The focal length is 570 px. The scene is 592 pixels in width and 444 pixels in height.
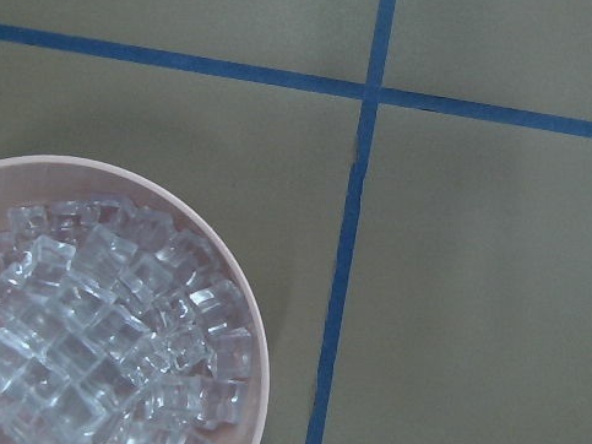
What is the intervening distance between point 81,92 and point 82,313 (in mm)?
146

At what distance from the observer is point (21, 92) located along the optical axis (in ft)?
1.199

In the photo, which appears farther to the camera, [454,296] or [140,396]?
[454,296]

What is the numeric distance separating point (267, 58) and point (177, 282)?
6.03 inches

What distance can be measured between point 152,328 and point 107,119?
0.463 feet

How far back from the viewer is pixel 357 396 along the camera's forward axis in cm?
34.8

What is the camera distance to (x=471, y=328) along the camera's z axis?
1.139 ft

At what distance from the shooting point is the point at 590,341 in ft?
1.127

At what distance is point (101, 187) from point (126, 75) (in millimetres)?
102

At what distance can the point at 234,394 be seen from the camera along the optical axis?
0.302 meters

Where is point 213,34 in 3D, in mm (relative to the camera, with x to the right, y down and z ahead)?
(-51, -117, 361)

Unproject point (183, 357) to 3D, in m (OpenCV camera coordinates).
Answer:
(-0.059, 0.071, 0.300)

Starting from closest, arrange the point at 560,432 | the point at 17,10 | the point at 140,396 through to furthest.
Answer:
the point at 140,396 < the point at 560,432 < the point at 17,10

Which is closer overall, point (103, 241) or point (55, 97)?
point (103, 241)

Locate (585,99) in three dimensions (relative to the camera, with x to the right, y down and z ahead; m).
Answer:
(0.182, -0.077, 0.349)

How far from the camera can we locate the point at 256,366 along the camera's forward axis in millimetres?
281

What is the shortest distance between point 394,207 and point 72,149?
0.203m

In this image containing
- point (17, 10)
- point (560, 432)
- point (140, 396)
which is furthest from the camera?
point (17, 10)

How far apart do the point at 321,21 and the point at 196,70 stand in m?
0.084

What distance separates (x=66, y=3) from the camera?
366mm

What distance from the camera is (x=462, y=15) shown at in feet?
1.162

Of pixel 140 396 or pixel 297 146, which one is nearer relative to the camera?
pixel 140 396

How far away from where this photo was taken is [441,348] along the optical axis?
347 millimetres
